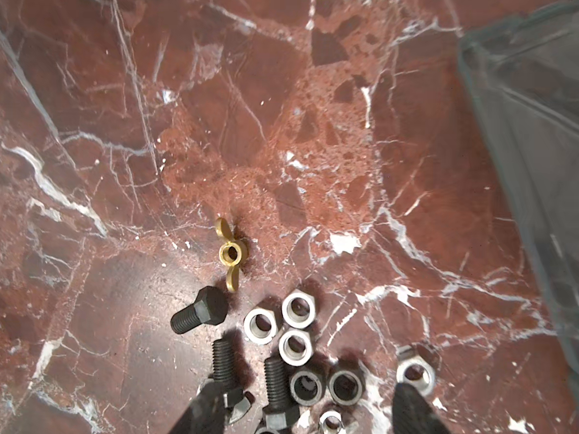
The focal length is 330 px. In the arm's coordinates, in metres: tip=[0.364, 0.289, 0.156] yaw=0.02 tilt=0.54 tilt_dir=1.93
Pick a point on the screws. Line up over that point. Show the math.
Screws: pixel (198, 314)
Going straight down, the gripper lands at: (342, 293)
Error right in the image ≈ -0.097 m
Error up in the image ≈ -0.012 m
Image right, in the arm's axes = (cos(yaw), sin(yaw)) = (cos(0.02), sin(0.02)) = (1.000, 0.020)
Image up, in the arm's axes = (-sin(yaw), cos(yaw)) = (-0.020, 1.000)
Move = error right × image right + error up × image up = -0.097 × (1.000, 0.020) + (-0.012) × (-0.020, 1.000) = (-0.097, -0.014) m
Goal = tip + move = (0.364, 0.289) + (-0.097, -0.014) = (0.267, 0.275) m
Distance to move = √((-0.097)² + (-0.014)²) = 0.098 m
Lined up already (within 0.02 m)? 0.098 ≥ 0.02, so no
